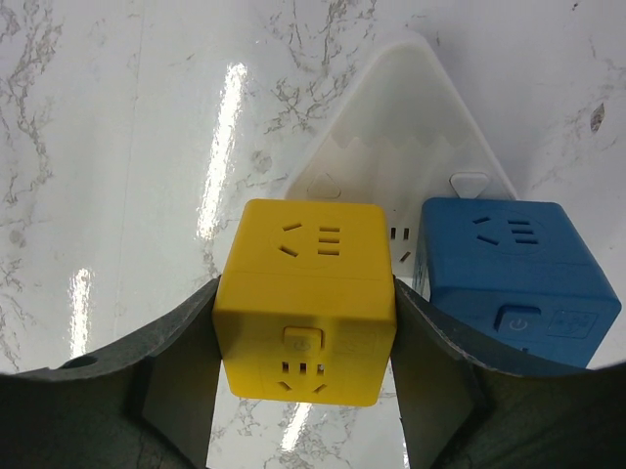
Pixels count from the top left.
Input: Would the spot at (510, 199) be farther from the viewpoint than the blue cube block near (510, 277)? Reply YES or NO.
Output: YES.
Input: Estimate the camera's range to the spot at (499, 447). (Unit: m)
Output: It's about 0.064 metres away.
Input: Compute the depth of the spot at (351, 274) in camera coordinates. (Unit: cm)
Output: The camera is 13.0 centimetres from the spot at (351, 274).
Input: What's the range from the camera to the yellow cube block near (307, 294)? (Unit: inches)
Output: Looks like 4.8 inches.
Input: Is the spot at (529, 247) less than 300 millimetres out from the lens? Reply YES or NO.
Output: YES.
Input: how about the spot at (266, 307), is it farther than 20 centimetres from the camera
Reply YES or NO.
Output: NO.
